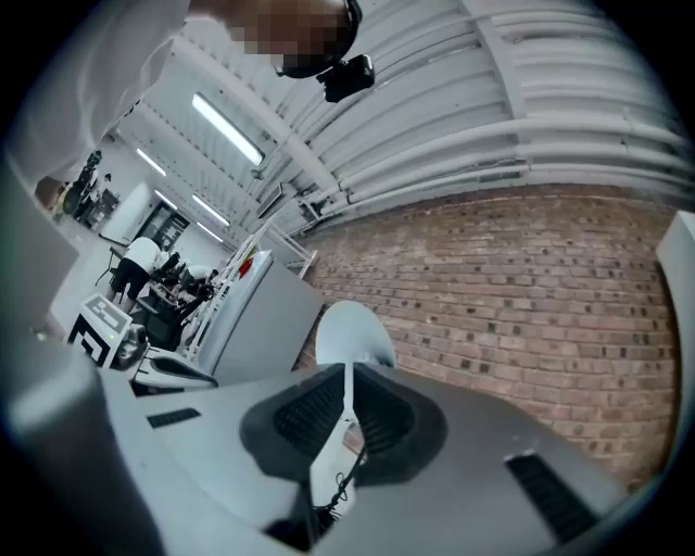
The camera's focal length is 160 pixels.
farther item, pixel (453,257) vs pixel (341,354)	pixel (453,257)
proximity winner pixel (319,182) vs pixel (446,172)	pixel (446,172)
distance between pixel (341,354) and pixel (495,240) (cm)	101.0
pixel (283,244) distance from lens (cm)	160.1
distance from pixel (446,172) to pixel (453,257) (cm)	66.5
